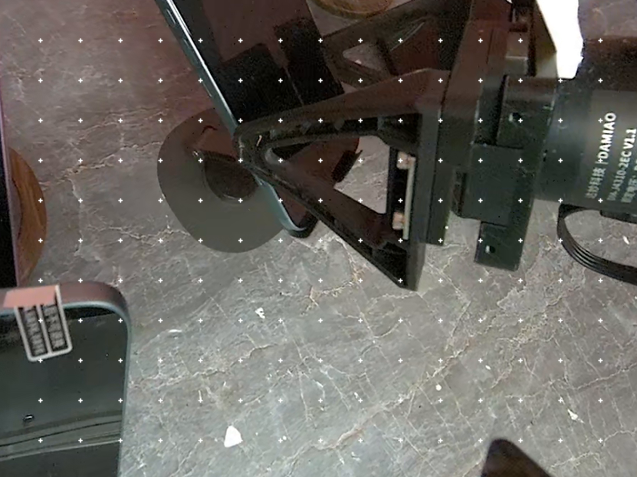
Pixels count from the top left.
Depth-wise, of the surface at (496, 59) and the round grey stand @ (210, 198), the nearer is the surface at (496, 59).
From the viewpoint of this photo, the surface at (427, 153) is 6.0 inches away.
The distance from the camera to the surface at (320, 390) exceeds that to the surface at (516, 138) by 5.2 inches.
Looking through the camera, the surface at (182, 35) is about 7.0 inches away.
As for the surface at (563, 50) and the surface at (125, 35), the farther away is the surface at (125, 35).
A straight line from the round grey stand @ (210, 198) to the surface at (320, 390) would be 4.5 inches long.
